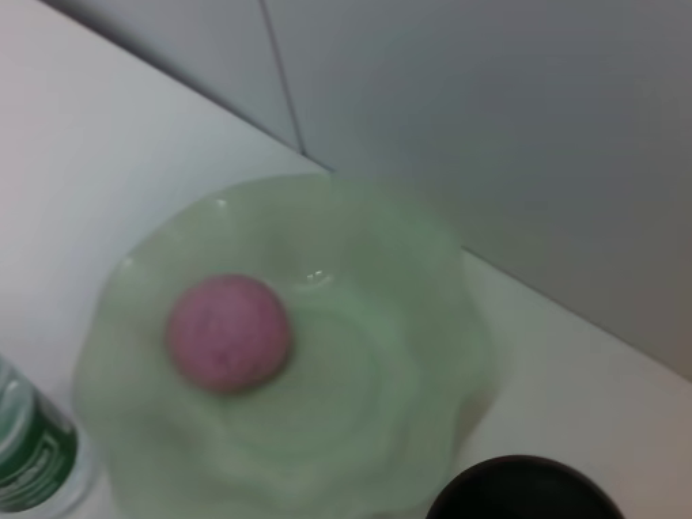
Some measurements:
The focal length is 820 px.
point <52, 127> distance from lens: 61.3cm
point <498, 151> vs point <57, 181> nearer: Point <498, 151>
distance from camera to point <189, 196>: 56.0cm
depth reading for point <544, 450>: 43.4cm
camera depth of point <84, 424>: 41.7cm
line length point <544, 450> to point <84, 424>: 23.6cm
point <578, 94> z-depth: 33.2cm
